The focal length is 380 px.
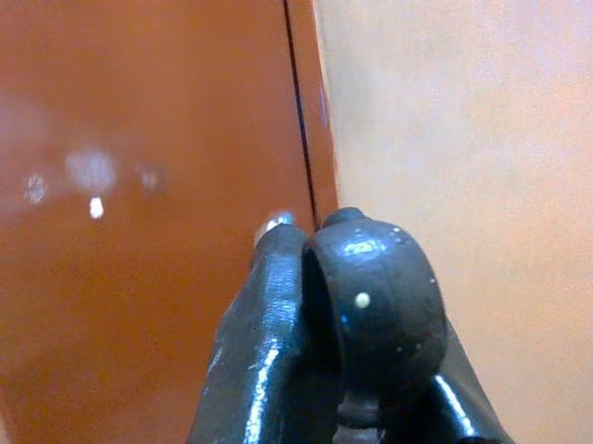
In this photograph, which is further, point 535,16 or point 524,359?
point 524,359

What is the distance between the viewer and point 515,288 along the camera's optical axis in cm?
47.6

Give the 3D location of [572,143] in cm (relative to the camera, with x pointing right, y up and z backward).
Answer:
(30.2, 7.9, -41.9)

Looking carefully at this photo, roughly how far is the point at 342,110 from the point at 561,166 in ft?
0.856

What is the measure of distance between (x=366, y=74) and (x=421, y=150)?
11.5 cm

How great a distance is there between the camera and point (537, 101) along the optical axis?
417 mm

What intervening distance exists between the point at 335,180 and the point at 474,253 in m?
0.196

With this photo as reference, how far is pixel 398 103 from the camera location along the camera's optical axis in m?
0.465

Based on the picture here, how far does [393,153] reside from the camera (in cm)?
48.0

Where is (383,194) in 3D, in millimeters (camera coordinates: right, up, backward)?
(112, 28, -493)

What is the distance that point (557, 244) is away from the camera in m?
0.449

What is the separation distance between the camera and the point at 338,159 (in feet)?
1.682

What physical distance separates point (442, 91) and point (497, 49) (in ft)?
0.218

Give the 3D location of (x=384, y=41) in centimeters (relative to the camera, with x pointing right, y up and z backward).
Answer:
(10.3, 20.6, -45.0)

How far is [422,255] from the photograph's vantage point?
0.067m

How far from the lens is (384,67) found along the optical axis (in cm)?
45.7

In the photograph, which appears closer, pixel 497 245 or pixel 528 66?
pixel 528 66

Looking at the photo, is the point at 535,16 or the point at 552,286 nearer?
the point at 535,16

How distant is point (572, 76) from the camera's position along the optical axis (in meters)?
0.401

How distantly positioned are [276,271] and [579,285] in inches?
20.52

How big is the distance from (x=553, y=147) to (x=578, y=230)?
0.332 feet
